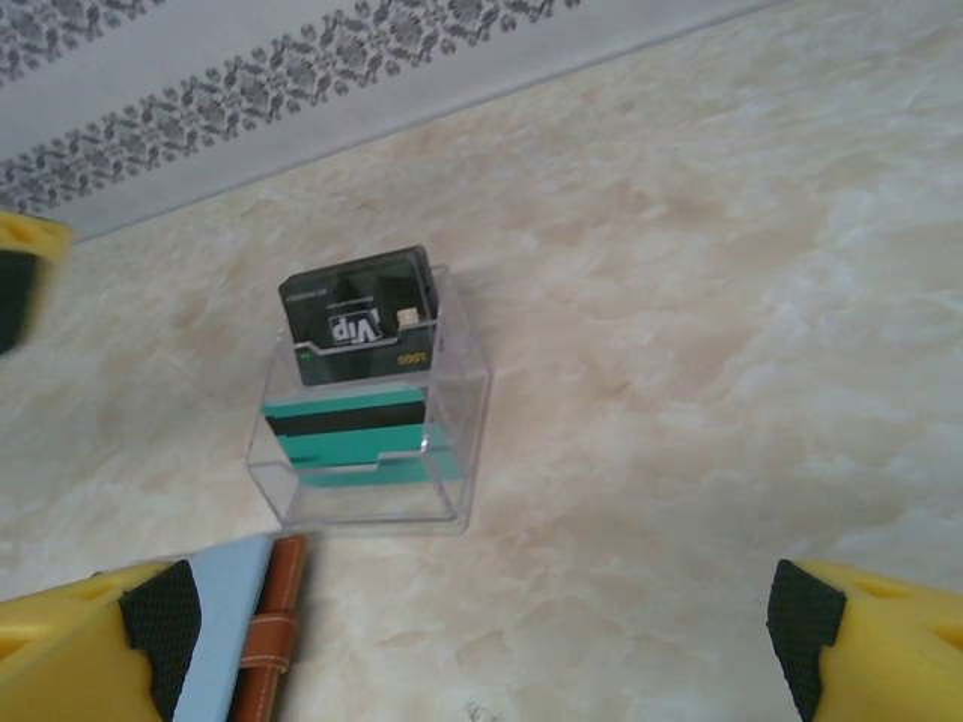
The lateral and vertical move bringing the gripper in line with the reddish-brown leather cover at pixel (273,632) is nine centimetres to the left and fourteen centimetres down.
The forward distance from the fingertips along the gripper's pointing direction to the reddish-brown leather cover at pixel (273,632) is eleven centimetres.
